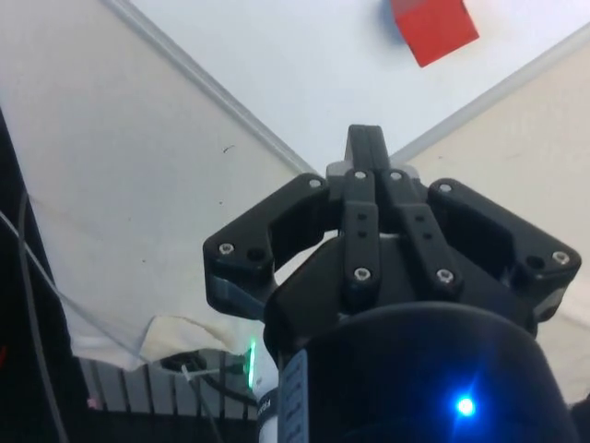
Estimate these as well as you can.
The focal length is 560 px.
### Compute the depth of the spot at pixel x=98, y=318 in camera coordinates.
80.2 cm

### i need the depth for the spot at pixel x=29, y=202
65.3 cm

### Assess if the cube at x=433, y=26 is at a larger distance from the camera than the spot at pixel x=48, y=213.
No

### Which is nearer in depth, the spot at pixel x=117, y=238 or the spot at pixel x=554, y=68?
The spot at pixel x=554, y=68

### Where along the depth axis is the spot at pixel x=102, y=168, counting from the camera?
61.4 cm

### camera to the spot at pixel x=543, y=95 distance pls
53.5 cm

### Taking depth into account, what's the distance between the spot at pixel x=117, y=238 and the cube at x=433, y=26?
44.6 cm

